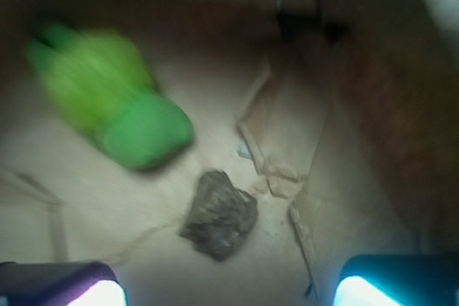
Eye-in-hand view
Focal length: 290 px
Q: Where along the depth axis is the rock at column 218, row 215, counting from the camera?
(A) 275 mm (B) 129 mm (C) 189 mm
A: B
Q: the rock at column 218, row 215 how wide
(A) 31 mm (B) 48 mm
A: A
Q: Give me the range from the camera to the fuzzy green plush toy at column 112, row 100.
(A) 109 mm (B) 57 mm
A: A
